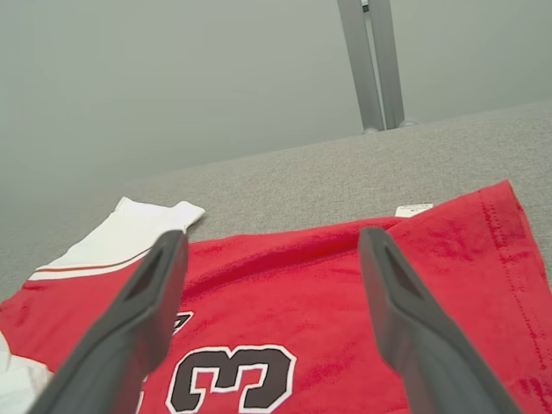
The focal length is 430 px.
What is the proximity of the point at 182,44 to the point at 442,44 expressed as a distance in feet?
1.441

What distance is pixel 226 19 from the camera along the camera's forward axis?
729 millimetres

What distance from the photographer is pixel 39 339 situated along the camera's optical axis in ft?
1.107

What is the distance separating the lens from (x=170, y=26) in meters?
0.751

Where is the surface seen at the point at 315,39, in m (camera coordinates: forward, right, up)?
(0.726, 0.065, 0.280)

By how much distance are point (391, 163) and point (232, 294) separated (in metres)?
0.204

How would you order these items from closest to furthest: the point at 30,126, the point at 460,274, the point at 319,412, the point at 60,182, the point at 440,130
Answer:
the point at 319,412, the point at 460,274, the point at 440,130, the point at 30,126, the point at 60,182

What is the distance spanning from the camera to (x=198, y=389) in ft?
0.852

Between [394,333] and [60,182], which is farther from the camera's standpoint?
[60,182]

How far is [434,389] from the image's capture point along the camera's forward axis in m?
0.071

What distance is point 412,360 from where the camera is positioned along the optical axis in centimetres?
7.8

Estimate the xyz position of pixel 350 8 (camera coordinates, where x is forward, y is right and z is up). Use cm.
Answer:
(69.2, 11.8, 31.6)

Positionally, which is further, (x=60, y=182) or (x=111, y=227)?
(x=60, y=182)

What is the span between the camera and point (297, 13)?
70.8 centimetres

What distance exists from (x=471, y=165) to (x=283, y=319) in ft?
0.703

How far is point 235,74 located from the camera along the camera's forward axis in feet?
2.570

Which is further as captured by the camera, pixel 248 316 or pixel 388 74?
pixel 388 74

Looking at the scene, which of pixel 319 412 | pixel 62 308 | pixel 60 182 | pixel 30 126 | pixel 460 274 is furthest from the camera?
pixel 60 182

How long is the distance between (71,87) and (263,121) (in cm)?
39.6

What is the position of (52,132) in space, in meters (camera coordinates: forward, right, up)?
(0.923, -0.489, 0.162)

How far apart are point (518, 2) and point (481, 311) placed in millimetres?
589

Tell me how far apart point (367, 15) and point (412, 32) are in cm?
7.8

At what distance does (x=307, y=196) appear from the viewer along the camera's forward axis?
0.406 m
